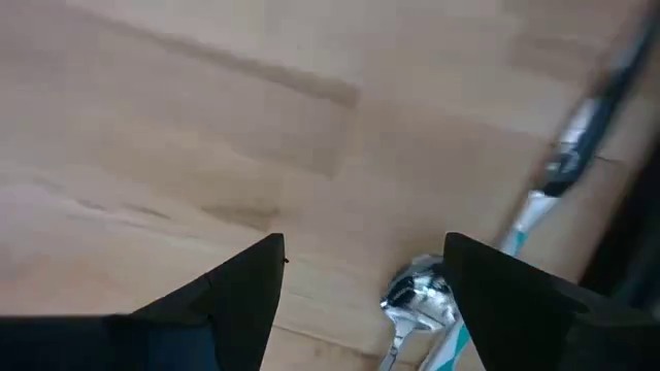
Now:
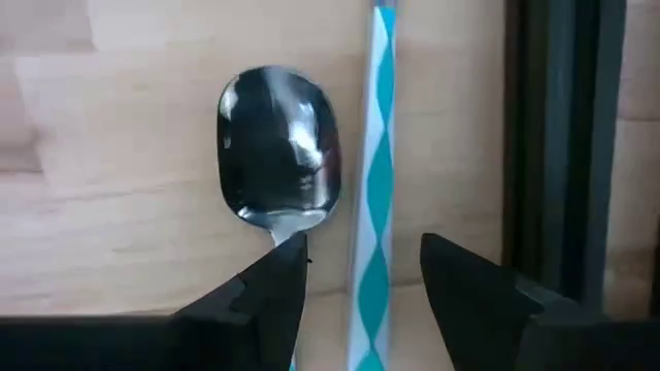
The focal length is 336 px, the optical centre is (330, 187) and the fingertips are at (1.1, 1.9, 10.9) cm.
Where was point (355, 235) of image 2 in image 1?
[436, 349]
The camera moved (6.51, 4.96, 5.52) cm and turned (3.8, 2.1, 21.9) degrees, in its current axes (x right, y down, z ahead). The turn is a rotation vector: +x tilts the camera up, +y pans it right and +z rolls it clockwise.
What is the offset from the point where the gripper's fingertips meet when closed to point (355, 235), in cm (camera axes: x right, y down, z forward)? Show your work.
In image 1: (436, 349)
Lens distortion: small
Corrected for the turn = (436, 349) rotated by (-3.8, -2.1, -21.9) degrees = (483, 324)
Parallax in x = 483 − 355 = 128 px
Pixels from centre = 483 − 330 = 153 px
Depth = (focal length × move right − pixels from centre × move ahead) ÷ parallax = (336 × 6.51 − 153 × 5.52) ÷ 128 = (2187.36 − 844.56) ÷ 128 = 1342.8 ÷ 128 = 10.5 cm
Right of the camera = (x − centre x) × depth ÷ focal length = (355 − 330) × 10.5 ÷ 336 = 0.8 cm
Down from the camera = (y − centre y) × depth ÷ focal length = (235 − 187) × 10.5 ÷ 336 = 1.5 cm
From the fingertips = (right, down, depth) − fingertips = (0.8, 1.5, 10.5) − (1.1, 1.9, 10.9) = (-0.3, -0.4, -0.4) cm
Between the fingers? yes
